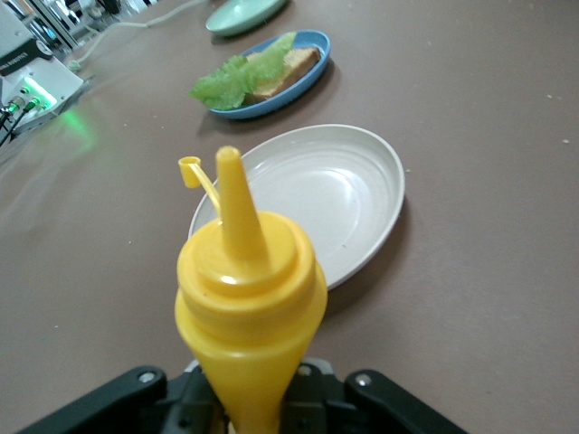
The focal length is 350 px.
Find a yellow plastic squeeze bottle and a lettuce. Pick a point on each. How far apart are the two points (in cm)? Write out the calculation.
Yellow plastic squeeze bottle: at (251, 296), depth: about 8.9 cm
Lettuce: at (222, 89), depth: about 48.1 cm
Difference in the image plane: about 21.5 cm
Depth difference = 48.1 - 8.9 = 39.2 cm
Distance = sqrt(difference in the image plane^2 + depth difference^2) = sqrt(21.5^2 + 39.2^2) = 44.7 cm
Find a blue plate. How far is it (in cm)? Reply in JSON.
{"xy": [306, 38], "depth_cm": 52.7}
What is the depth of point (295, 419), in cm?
8.8
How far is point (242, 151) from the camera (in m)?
0.43
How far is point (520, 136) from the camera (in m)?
0.28
